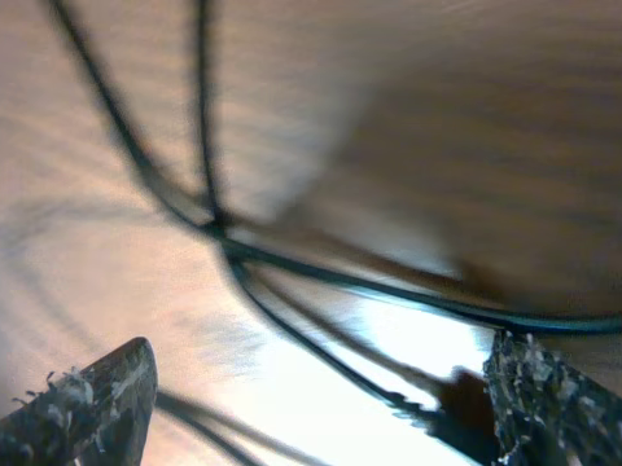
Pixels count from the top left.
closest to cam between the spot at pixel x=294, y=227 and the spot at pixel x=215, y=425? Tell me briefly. The spot at pixel x=294, y=227.
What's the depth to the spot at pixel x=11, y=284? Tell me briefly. Close to 18 centimeters.
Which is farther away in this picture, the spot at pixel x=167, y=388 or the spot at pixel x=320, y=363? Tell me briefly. the spot at pixel x=167, y=388
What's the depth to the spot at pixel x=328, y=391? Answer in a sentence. It's about 12 centimeters away.
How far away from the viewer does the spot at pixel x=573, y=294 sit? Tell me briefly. Close to 9 centimeters.
